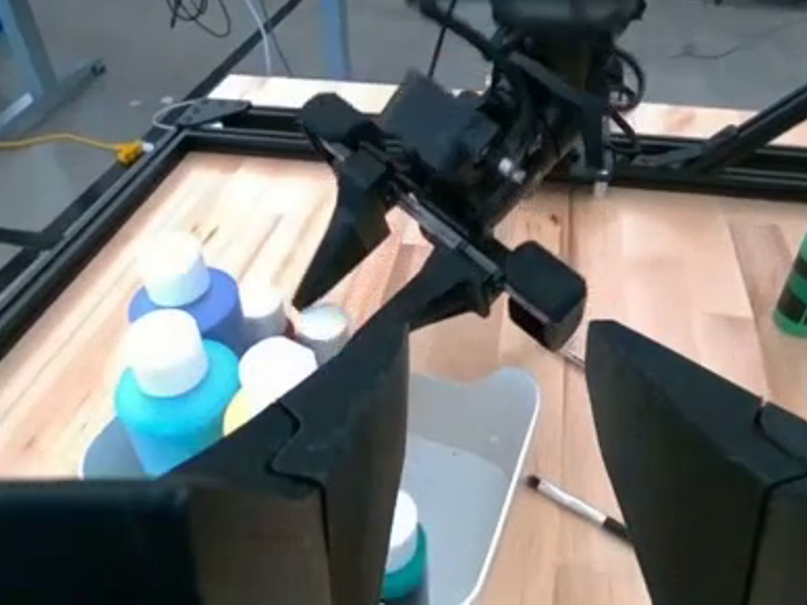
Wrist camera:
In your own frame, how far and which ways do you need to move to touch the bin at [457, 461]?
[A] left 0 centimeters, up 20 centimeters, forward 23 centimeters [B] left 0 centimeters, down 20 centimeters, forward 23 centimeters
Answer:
B
